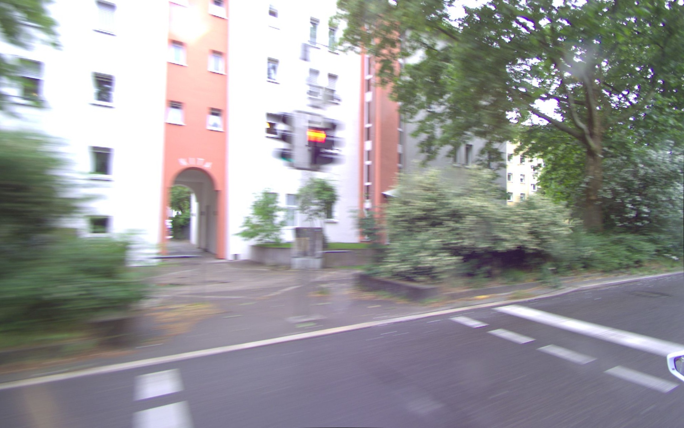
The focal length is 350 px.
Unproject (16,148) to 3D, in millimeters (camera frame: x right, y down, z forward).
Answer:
(-3369, -674, 3599)

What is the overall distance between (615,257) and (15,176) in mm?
12710

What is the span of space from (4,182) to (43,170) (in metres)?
0.66

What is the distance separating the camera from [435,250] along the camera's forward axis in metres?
6.99

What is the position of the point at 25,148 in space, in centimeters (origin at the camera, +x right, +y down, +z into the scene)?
(-362, -75, 398)

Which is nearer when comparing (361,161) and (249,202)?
(249,202)

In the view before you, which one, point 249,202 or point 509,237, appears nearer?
point 509,237

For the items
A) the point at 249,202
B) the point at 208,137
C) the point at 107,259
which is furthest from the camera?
the point at 208,137

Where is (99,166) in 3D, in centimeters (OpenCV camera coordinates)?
(-1050, -205, 1503)

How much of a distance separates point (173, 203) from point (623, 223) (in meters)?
37.7

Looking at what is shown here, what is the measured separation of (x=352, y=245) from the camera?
14549 millimetres

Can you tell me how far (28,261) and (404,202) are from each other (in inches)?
252

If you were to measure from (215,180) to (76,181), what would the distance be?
13116 mm

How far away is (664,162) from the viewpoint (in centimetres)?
1055

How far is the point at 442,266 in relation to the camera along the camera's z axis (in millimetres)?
6783

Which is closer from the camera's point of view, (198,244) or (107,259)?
(107,259)

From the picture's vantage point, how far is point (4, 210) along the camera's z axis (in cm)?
397

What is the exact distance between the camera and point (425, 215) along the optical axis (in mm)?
7512

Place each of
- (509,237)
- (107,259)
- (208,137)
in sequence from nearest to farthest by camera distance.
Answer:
(107,259) < (509,237) < (208,137)

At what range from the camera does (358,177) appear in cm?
1986

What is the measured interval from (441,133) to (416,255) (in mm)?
3976

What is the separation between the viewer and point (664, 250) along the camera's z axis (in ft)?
39.3

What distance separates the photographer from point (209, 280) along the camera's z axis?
10462 millimetres
